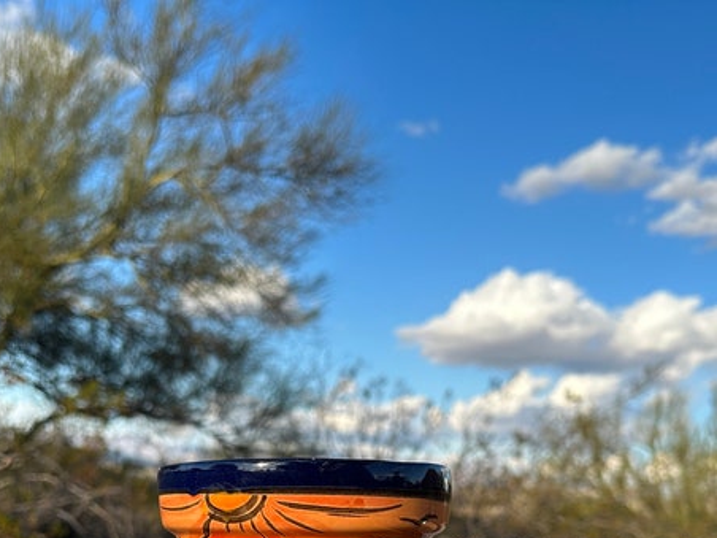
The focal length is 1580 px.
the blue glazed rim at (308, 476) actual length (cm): 10.8
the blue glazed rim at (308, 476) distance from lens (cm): 58.5
